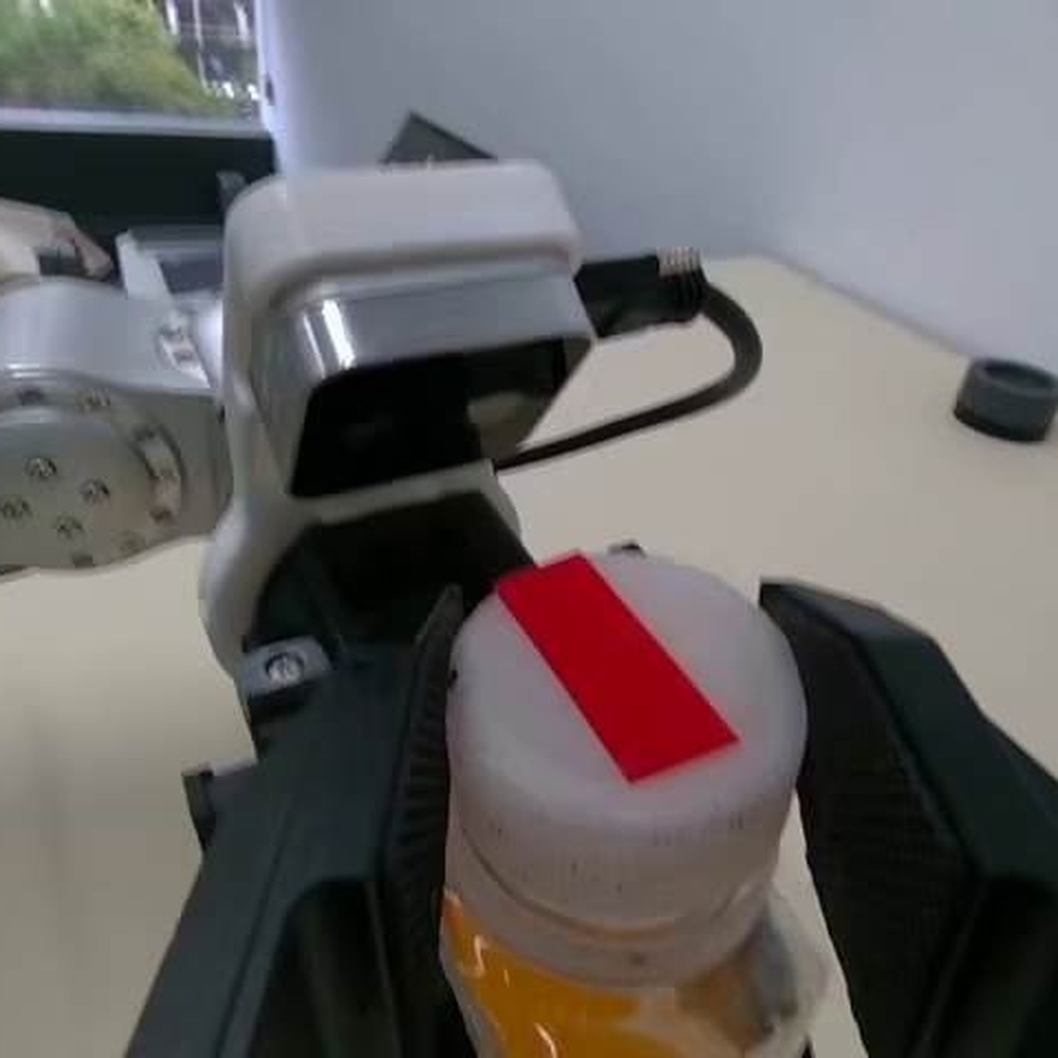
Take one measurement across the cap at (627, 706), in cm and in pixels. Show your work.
Real size ≈ 4.8 cm
Opposite edges: (627, 554), (627, 981)
Size in pixels = 981 - 554 = 427 px
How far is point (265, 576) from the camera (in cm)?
16.9
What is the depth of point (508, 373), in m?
0.13
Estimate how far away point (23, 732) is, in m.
0.30
